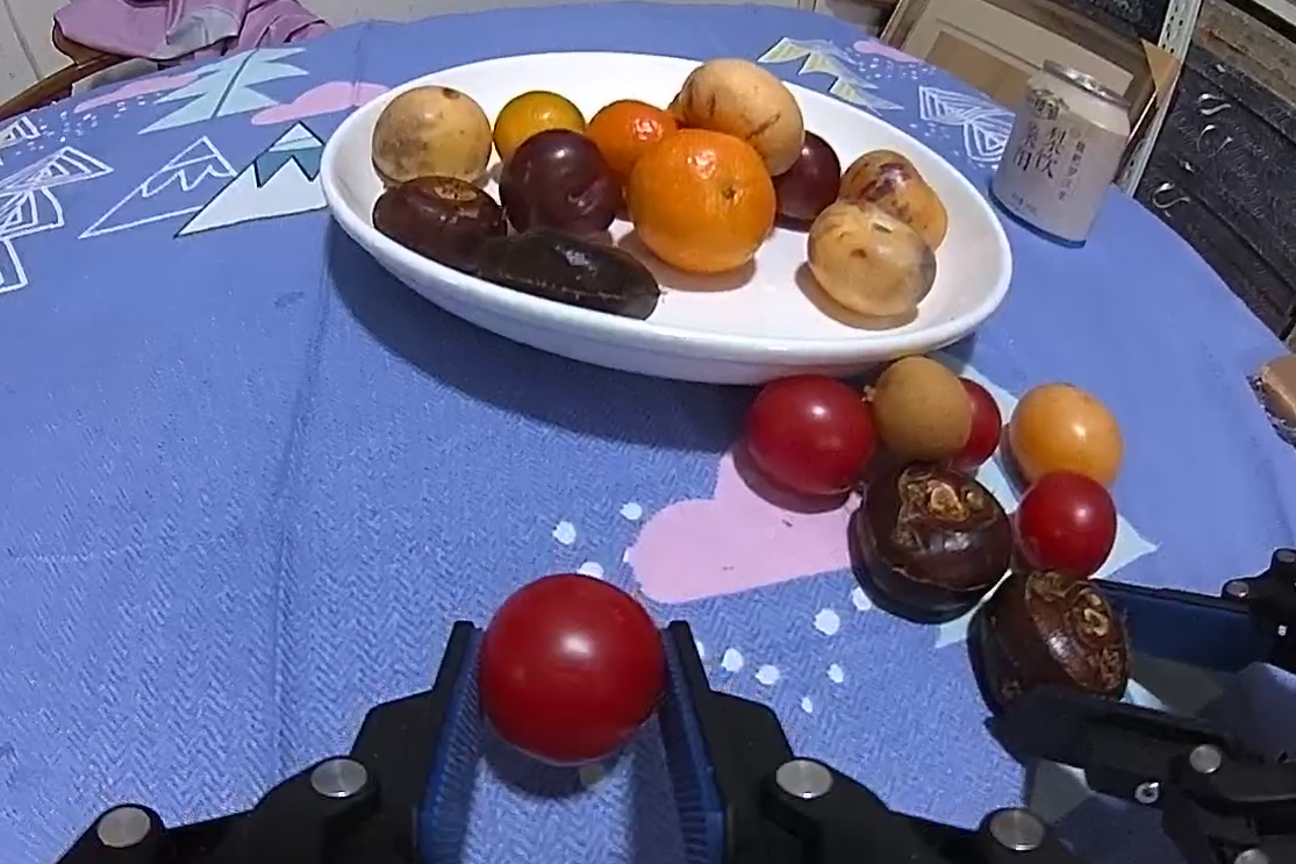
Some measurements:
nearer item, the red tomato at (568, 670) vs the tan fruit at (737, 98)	The red tomato.
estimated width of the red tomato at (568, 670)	28 mm.
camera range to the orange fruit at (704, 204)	199 mm.
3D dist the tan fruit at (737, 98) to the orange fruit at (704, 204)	45 mm.
